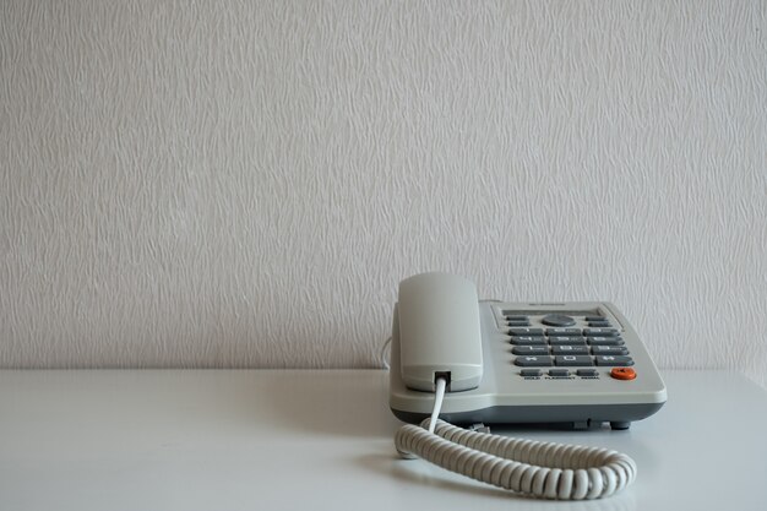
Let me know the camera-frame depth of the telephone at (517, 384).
The depth is 95.7 centimeters.
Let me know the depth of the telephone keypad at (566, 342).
The depth is 99.2 centimeters.
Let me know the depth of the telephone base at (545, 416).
The depth is 95.3 centimeters.
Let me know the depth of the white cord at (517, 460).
The depth is 90.0 centimeters.
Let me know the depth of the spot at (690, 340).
The depth is 113.2 centimeters.
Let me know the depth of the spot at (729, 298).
The depth is 112.7 centimeters.
